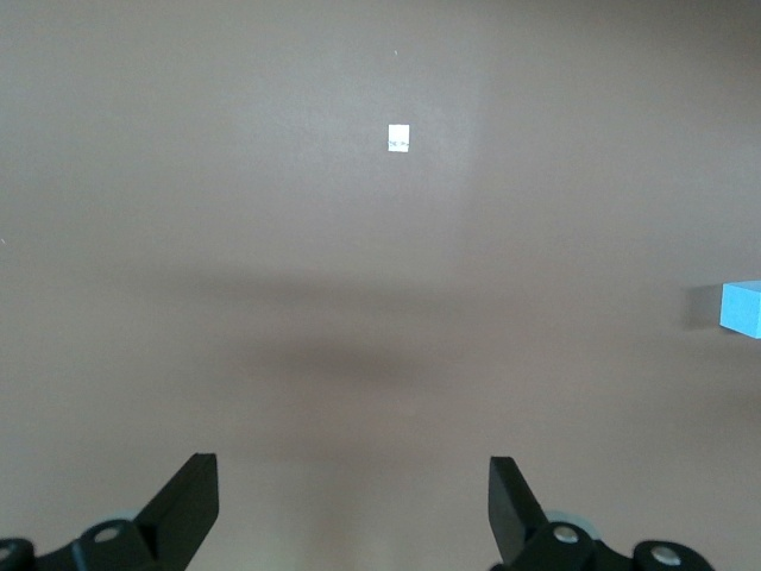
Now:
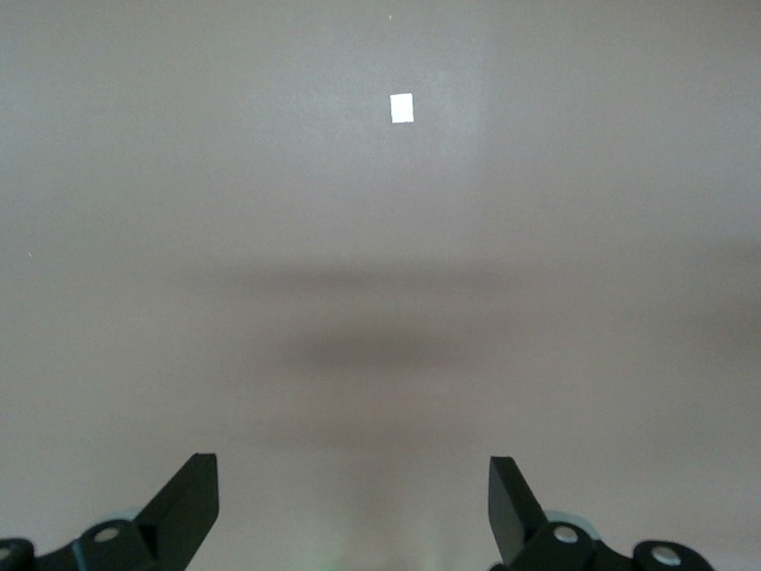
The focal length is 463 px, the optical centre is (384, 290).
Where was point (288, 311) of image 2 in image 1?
[268, 321]
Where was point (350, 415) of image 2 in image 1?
[319, 429]
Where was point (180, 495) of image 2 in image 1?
on the gripper
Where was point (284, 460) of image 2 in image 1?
[248, 471]
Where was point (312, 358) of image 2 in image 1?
[287, 370]
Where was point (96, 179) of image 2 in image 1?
[86, 172]
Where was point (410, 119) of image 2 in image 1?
[405, 149]
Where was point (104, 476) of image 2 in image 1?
[55, 478]
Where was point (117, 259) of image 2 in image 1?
[97, 255]
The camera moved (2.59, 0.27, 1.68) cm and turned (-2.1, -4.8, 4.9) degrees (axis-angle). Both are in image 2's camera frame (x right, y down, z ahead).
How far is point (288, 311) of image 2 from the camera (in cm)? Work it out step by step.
Same point in image 1: (268, 321)
Lens distortion: small
Without the rotation = (268, 321) rotated by (2.1, 4.8, -4.9) degrees = (311, 312)
Shift in x = 311 - 288 = 23 px
Pixels from centre = 311 - 384 = -73 px
Depth = (focal length * move right - pixels from centre * move ahead) / shift = (463 * 2.59 - (-73) * 1.68) / 23 = (1199.17 - (-122.64)) / 23 = 1321.81 / 23 = 57.5 cm
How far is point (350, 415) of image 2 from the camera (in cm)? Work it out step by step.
Same point in image 1: (319, 429)
Lens distortion: small
Without the rotation = (319, 429) rotated by (2.1, 4.8, -4.9) degrees = (370, 413)
Shift in x = 370 - 350 = 20 px
Pixels from centre = 370 - 384 = -14 px
Depth = (focal length * move right - pixels from centre * move ahead) / shift = (463 * 2.59 - (-14) * 1.68) / 20 = (1199.17 - (-23.52)) / 20 = 1222.69 / 20 = 61.1 cm
